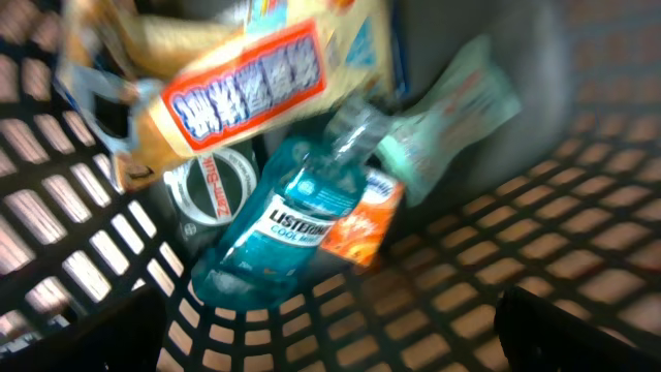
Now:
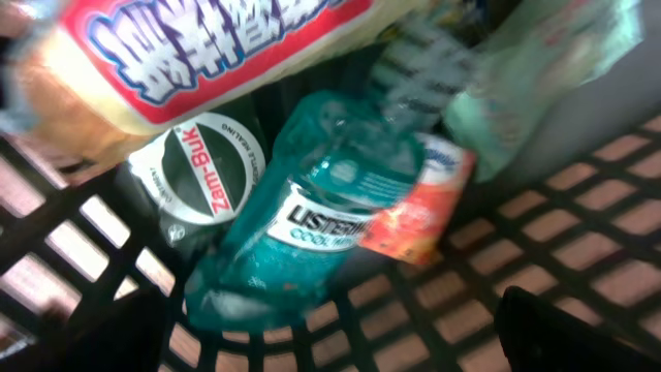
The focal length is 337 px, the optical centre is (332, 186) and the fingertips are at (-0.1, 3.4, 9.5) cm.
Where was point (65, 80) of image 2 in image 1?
[157, 124]
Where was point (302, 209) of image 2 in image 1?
[279, 212]
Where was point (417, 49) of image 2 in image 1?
[353, 112]
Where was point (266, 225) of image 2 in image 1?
[254, 222]
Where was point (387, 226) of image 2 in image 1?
[341, 233]
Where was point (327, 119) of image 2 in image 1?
[298, 153]
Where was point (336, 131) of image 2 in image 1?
[303, 160]
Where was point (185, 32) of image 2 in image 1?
[220, 102]
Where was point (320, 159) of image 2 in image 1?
[292, 178]
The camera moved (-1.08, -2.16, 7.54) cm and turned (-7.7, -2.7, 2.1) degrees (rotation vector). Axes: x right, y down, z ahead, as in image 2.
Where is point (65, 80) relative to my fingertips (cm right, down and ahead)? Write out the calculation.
Same point in image 1: (157, 124)
Lens distortion: small
Without the rotation = (157, 124) rotated by (7.7, 2.7, -2.1) degrees = (168, 84)
Parallax in x = 168 - 65 = 103 px
Pixels from centre = 168 - 332 = -164 px
Depth = (focal length · move right - pixels from centre · move ahead) / parallax = (337 · (-1.08) - (-164) · 7.54) / 103 = (-363.96 - (-1236.56)) / 103 = 872.6 / 103 = 8.5 cm
Right of the camera = (x - centre x) · depth / focal length = (65 - 332) · 8.5 / 337 = -6.7 cm
Down from the camera = (y - centre y) · depth / focal length = (80 - 186) · 8.5 / 337 = -2.7 cm
From the fingertips = (right, down, depth) - fingertips = (-6.7, -2.7, 8.5) - (-0.1, 3.4, 9.5) = (-6.6, -6.1, -1.0) cm
If I closed now, would that point be between the fingertips? no
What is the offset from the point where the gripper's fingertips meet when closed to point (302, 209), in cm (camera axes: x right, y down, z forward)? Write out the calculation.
Same point in image 1: (279, 212)
Lens distortion: small
Without the rotation = (279, 212) rotated by (7.7, 2.7, -2.1) degrees = (295, 168)
Parallax in y = 168 - 209 = -41 px
Pixels from centre = 168 - 186 = -18 px
Depth = (focal length · move down - pixels from centre · move ahead) / parallax = (337 · (-2.16) - (-18) · 7.54) / (-41) = (-727.92 - (-135.72)) / (-41) = -592.2 / (-41) = 14.4 cm
Right of the camera = (x - centre x) · depth / focal length = (302 - 332) · 14.4 / 337 = -1.3 cm
Down from the camera = (y - centre y) · depth / focal length = (209 - 186) · 14.4 / 337 = 1.0 cm
From the fingertips = (right, down, depth) - fingertips = (-1.3, 1.0, 14.4) - (-0.1, 3.4, 9.5) = (-1.2, -2.4, 4.9) cm
If I closed now, would that point be between the fingertips? no
